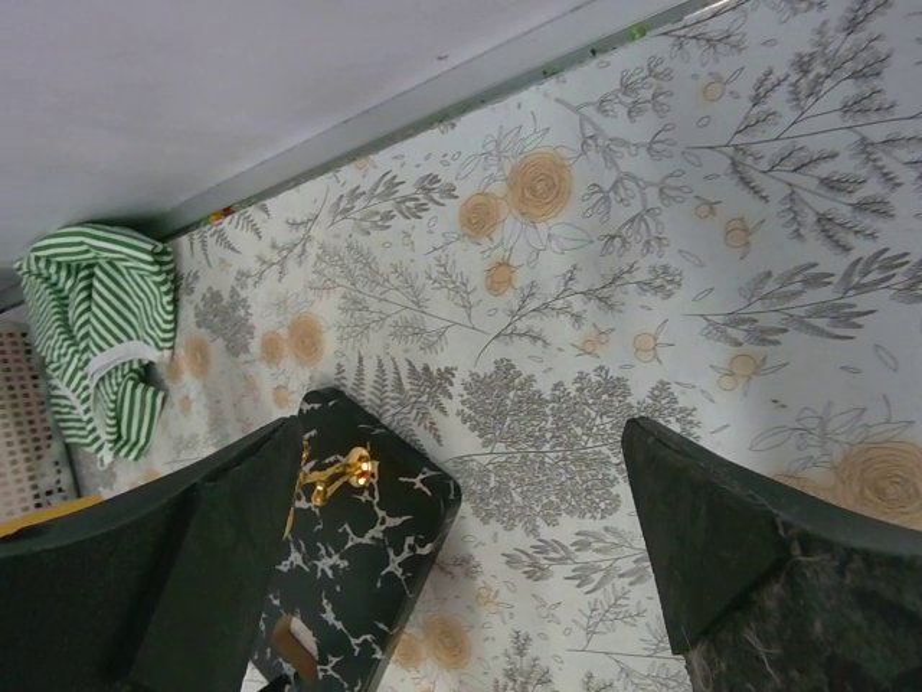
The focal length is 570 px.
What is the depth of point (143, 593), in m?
0.076
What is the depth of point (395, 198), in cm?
36.9
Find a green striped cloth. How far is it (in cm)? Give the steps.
Pixel: (97, 281)
Endpoints: (85, 226), (141, 454)
Size in the image = sqrt((141 - 85)**2 + (454 - 226)**2) = 235 px
Physical size ~ 22.6 cm
Distance = focal length * physical size / size in the image = 570 * 22.6 / 235 = 54.8 cm
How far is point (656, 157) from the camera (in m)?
0.279
